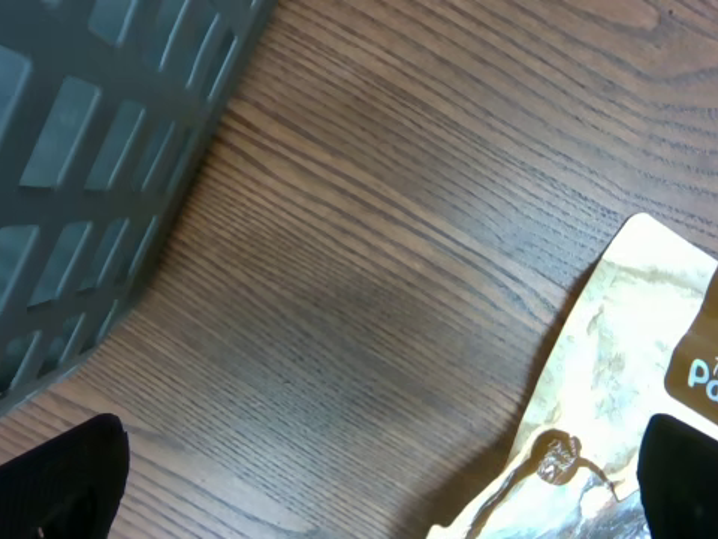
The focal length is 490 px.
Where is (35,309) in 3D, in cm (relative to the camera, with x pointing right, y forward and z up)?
(-8.9, 13.5, -1.1)

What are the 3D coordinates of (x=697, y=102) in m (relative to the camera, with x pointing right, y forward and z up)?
(0.147, 0.204, 0.072)

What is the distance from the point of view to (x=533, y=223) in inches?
8.53

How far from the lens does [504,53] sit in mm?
211

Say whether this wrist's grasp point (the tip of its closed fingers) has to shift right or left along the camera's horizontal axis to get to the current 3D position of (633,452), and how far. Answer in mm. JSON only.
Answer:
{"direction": "right", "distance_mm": 48}

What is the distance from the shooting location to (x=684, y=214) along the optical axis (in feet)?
0.69

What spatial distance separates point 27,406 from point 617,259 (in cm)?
29.7

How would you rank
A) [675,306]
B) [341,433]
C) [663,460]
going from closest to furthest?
[663,460] < [675,306] < [341,433]

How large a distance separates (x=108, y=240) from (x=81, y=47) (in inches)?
2.98

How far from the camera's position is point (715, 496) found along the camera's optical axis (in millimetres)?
66

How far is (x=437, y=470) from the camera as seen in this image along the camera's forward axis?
23.2 cm

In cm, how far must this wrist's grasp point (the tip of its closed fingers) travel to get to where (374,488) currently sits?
15.9

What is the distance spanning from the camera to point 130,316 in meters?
0.24

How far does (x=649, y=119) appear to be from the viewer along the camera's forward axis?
207mm

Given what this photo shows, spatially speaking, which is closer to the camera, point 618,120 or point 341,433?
point 618,120

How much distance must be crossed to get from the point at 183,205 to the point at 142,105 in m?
0.11

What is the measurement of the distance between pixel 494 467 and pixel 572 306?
0.09 metres

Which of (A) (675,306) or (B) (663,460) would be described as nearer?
(B) (663,460)

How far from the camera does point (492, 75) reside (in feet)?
0.70

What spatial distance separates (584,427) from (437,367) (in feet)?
0.22

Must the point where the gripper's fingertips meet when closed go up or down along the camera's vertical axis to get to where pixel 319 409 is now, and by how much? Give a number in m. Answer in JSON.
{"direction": "down", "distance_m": 0.034}

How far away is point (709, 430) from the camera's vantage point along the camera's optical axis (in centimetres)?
18.9

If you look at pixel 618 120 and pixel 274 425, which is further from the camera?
pixel 274 425

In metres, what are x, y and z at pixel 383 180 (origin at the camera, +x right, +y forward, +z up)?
(0.011, 0.222, 0.041)

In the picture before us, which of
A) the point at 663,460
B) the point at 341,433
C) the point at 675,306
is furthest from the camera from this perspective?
the point at 341,433

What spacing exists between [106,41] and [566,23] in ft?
0.61

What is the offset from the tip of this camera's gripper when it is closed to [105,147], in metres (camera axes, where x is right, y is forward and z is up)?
(-0.066, 0.029, 0.065)
